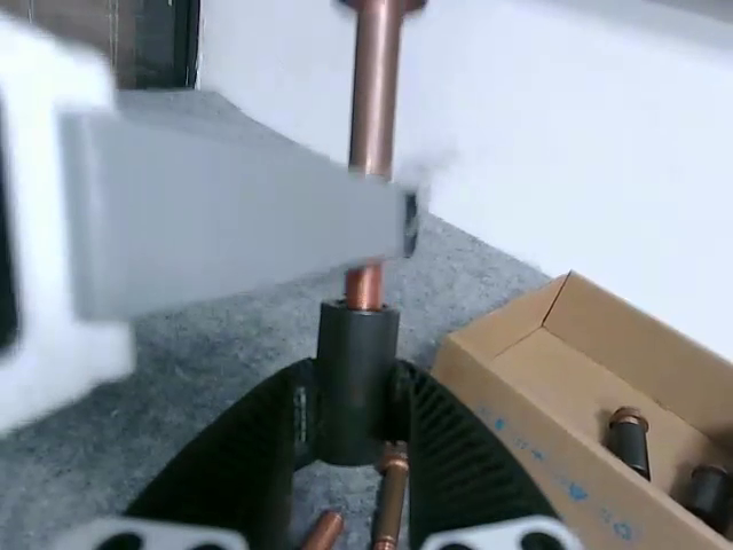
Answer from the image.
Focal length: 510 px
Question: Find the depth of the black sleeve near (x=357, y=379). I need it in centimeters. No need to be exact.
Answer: 11 cm from the camera.

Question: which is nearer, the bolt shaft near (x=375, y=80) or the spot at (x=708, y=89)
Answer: The bolt shaft near (x=375, y=80) is closer.

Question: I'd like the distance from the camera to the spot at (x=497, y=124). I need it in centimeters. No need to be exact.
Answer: I'd estimate 47 cm.

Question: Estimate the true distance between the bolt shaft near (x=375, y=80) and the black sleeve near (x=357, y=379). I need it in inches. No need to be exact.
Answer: Around 3 in, point to point.

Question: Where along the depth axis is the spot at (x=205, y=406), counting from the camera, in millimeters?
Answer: Approximately 256 mm.

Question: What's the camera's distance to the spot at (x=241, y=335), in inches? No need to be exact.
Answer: 12 in or so.

